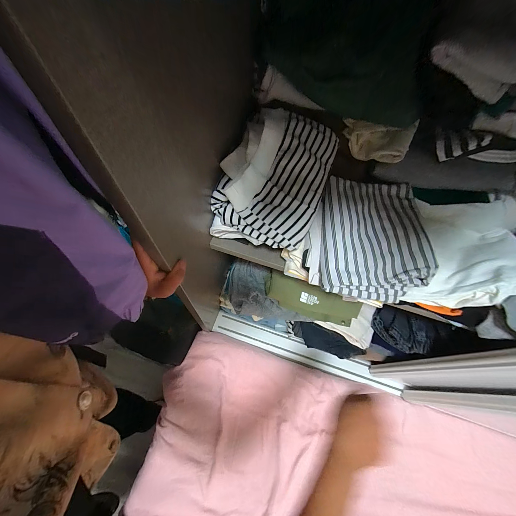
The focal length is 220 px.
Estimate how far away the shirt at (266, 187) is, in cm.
40.1
